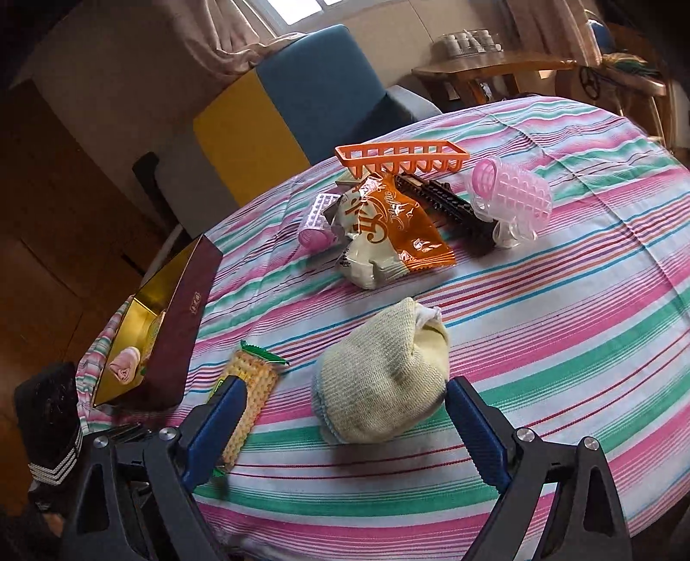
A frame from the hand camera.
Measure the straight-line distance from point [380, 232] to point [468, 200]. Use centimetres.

10 cm

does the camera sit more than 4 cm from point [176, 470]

yes

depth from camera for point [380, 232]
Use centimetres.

19 cm

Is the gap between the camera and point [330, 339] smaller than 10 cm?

no

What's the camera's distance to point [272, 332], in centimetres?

23 cm

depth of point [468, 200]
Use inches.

8 in

